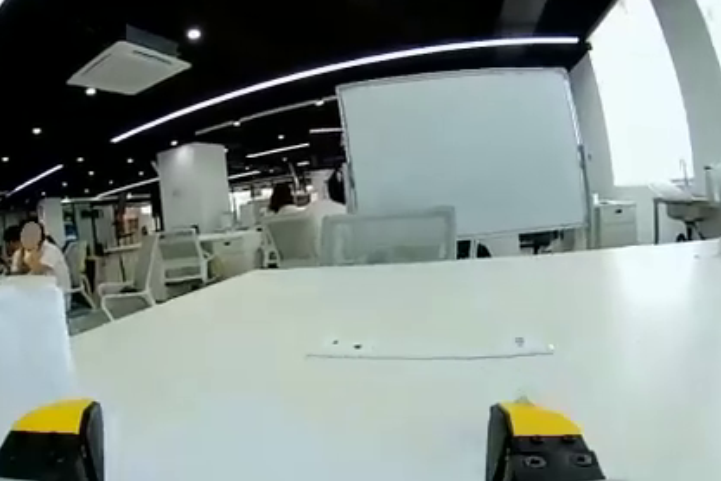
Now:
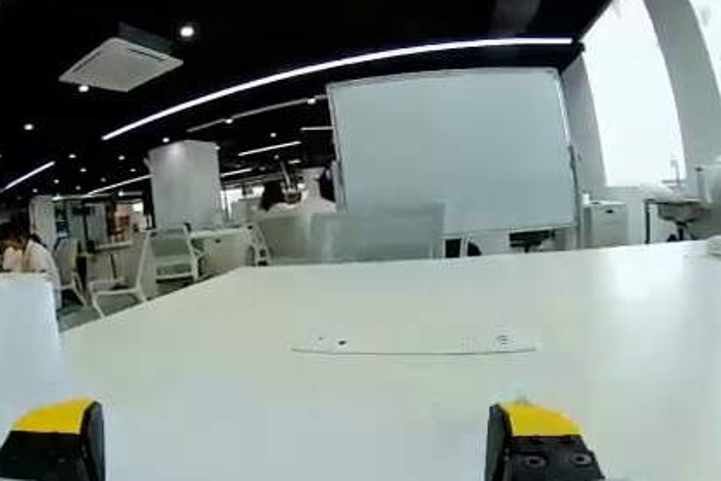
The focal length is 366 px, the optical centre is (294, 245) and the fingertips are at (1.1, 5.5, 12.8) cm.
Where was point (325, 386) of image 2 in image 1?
[339, 392]
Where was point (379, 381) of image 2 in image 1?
[393, 387]
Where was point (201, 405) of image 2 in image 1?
[212, 412]
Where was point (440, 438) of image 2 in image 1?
[455, 445]
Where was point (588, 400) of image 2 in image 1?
[598, 404]
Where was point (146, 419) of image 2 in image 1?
[154, 425]
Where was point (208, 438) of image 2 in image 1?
[220, 446]
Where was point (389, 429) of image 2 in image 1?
[404, 437]
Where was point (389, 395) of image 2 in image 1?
[404, 401]
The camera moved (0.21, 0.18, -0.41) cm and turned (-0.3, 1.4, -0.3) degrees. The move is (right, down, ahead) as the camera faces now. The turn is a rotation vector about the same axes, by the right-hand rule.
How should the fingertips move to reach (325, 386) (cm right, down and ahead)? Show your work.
In image 1: (339, 392)
Lens distortion: small
Without the rotation = (339, 392) rotated by (0.3, -1.4, 0.3) degrees = (329, 390)
Parallax in x = 329 - 325 = 4 px, too small to triangulate
Depth by eye: about 34.2 cm
Right of the camera: about 3.1 cm
Down from the camera: about 14.0 cm
Offset = (right, down, depth) - fingertips = (3.1, 14.0, 34.2) - (1.1, 5.5, 12.8) = (2.0, 8.5, 21.4) cm
Between the fingers? no
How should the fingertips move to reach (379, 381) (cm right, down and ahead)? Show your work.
In image 1: (393, 387)
Lens distortion: small
Without the rotation = (393, 387) rotated by (0.3, -1.4, 0.3) degrees = (383, 384)
Parallax in x = 383 - 379 = 4 px, too small to triangulate
Depth by eye: about 33.9 cm
Right of the camera: about 8.4 cm
Down from the camera: about 13.5 cm
Offset = (right, down, depth) - fingertips = (8.4, 13.5, 33.9) - (1.1, 5.5, 12.8) = (7.3, 8.0, 21.1) cm
Between the fingers? no
